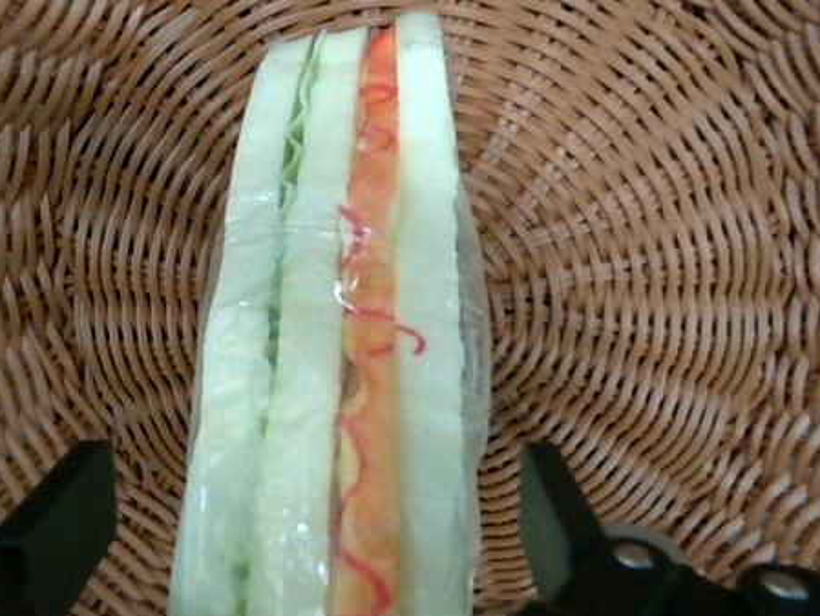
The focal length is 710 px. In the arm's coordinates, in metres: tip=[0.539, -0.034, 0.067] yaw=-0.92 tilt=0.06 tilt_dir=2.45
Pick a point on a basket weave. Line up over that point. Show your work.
Basket weave: pixel (700, 145)
Spot straight below the gripper: (323, 455)
Offset right in the image ≈ 0.100 m
Offset up in the image ≈ 0.067 m
Image right, in the arm's axes = (cos(yaw), sin(yaw)) = (cos(-0.92), sin(-0.92)) = (0.606, -0.796)
Image up, in the arm's axes = (-sin(yaw), cos(yaw)) = (0.796, 0.606)
Move = offset right × image right + offset up × image up = 0.100 × (0.606, -0.796) + 0.067 × (0.796, 0.606) = (0.114, -0.039) m
Goal = tip + move = (0.539, -0.034) + (0.114, -0.039) = (0.653, -0.073) m
Distance to move = √(0.114² + (-0.039)²) = 0.120 m
Lined up before moving (within 0.02 m)? 0.120 ≥ 0.02, so no
